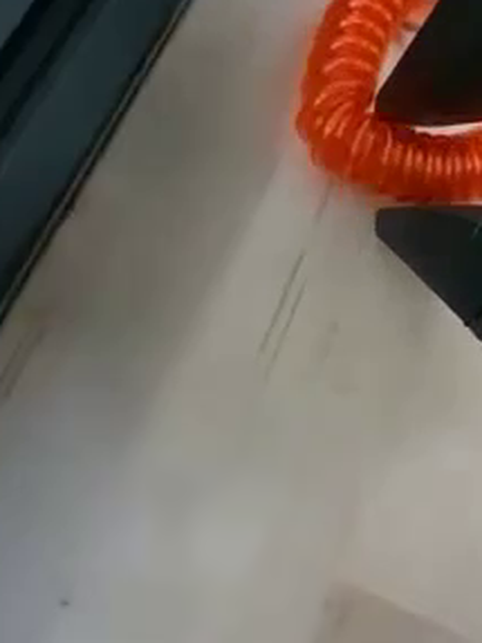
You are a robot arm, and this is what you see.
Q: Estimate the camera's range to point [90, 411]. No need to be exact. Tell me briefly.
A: Roughly 10 cm from the viewpoint.
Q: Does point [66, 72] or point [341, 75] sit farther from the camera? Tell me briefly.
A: Point [341, 75], by depth.
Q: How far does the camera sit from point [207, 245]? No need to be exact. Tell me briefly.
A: It's roughly 10 cm from the lens.
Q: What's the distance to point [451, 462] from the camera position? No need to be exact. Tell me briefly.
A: Point [451, 462] sits about 11 cm away.
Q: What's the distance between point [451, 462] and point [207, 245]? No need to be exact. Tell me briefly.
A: Best guess: 5 cm.
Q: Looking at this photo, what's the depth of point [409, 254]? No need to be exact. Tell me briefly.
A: It's about 9 cm away.
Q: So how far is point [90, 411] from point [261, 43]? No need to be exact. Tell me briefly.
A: That's roughly 6 cm.
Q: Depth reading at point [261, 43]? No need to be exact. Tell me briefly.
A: Maybe 11 cm.
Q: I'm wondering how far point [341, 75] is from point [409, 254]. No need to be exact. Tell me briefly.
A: approx 3 cm
